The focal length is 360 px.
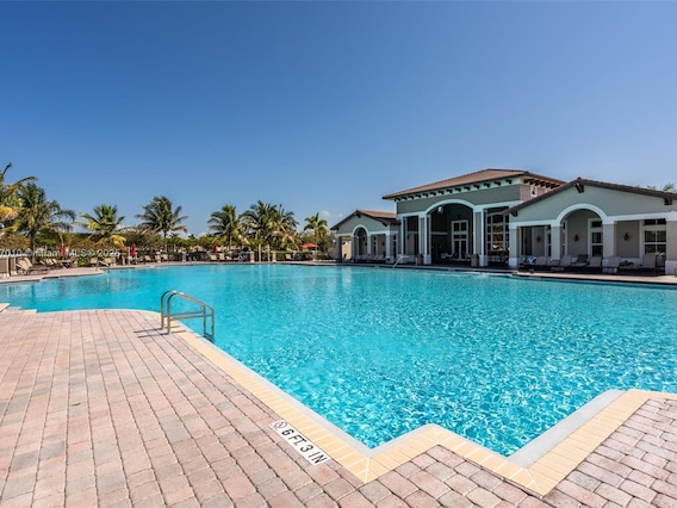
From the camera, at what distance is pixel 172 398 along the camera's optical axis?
396 cm

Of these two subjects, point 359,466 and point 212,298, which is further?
point 212,298

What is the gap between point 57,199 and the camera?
3161 centimetres

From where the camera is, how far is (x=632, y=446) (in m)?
2.84

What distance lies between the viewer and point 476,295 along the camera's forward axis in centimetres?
1341

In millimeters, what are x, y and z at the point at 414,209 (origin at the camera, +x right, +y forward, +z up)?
(6081, 28941, 3571)

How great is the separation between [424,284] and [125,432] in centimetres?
1507

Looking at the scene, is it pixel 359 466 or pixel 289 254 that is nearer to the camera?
pixel 359 466

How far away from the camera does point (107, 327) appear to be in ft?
24.9

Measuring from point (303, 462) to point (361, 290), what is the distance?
42.5 ft

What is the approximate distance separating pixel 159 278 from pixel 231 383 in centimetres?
2164

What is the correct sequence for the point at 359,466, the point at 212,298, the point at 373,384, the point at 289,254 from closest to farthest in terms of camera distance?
the point at 359,466 < the point at 373,384 < the point at 212,298 < the point at 289,254

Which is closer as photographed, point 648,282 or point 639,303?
point 639,303

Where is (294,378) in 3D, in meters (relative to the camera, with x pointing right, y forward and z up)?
(-0.69, 5.84, -2.00)

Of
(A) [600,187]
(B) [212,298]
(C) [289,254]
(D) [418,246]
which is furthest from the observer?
(C) [289,254]

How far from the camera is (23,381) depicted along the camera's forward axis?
4.59 meters

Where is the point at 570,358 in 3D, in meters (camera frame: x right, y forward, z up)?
(4.01, 6.17, -1.81)

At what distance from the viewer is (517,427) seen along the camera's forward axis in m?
4.08

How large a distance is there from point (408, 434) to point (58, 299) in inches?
645

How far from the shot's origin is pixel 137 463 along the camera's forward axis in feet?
9.04

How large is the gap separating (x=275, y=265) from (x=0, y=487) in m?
31.5

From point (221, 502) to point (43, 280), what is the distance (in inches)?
945

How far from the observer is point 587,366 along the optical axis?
572 centimetres
